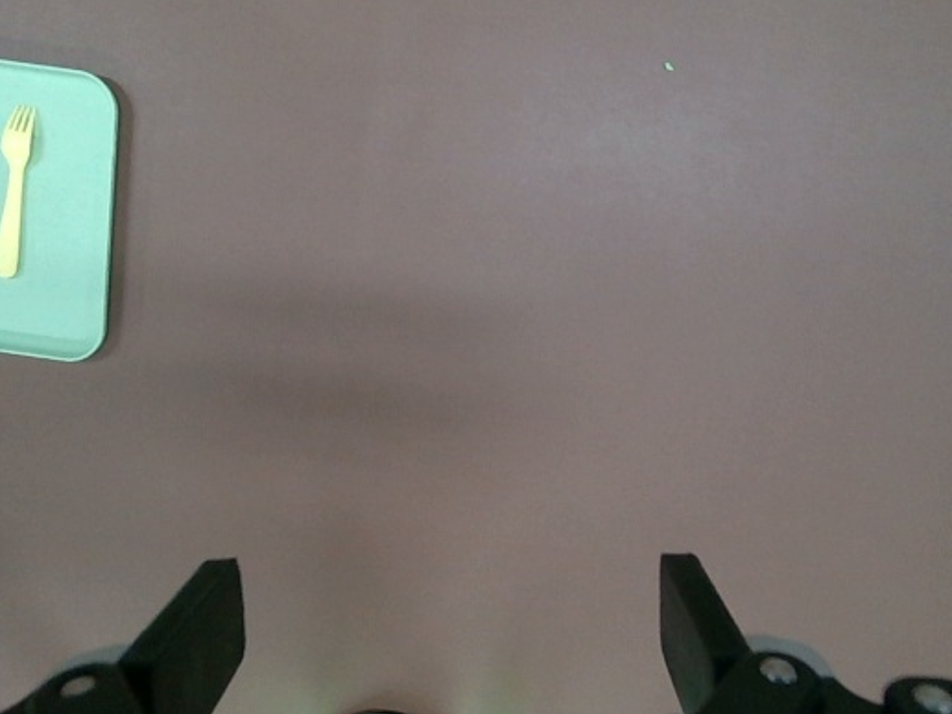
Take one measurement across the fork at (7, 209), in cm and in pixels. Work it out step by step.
Real size ≈ 15.6 cm
Opposite edges: (0, 275), (20, 106)
Apparent size = √((20 - 0)² + (275 - 106)²) = 170 px
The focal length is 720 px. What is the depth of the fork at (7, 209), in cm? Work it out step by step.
Depth = focal length × real size / apparent size = 720 × 15.6 / 170 = 66.1 cm
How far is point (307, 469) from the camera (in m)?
0.685
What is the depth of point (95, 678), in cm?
10.6
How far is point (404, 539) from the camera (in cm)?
69.4
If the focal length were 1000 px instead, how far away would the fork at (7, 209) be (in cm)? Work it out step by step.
Depth = focal length × real size / apparent size = 1000 × 15.6 / 170 = 91.8 cm
